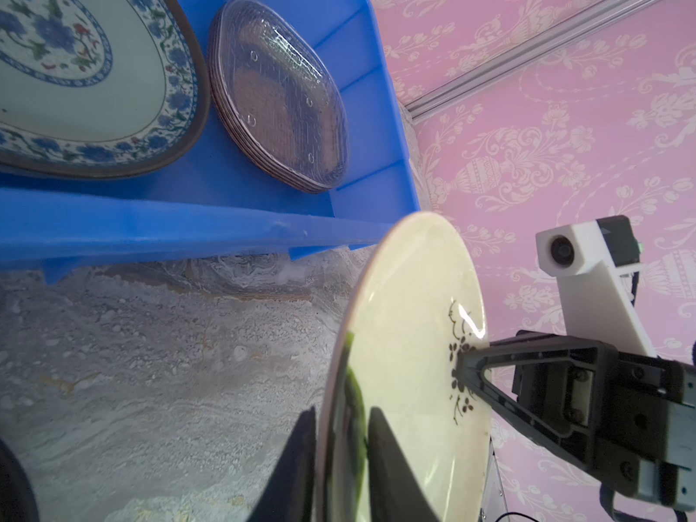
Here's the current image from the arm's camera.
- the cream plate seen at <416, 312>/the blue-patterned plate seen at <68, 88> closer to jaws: the cream plate
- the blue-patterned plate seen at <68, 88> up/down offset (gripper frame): up by 9 cm
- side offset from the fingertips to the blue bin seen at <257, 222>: left by 3 cm
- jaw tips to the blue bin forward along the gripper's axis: 5 cm
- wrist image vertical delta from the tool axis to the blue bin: up by 5 cm
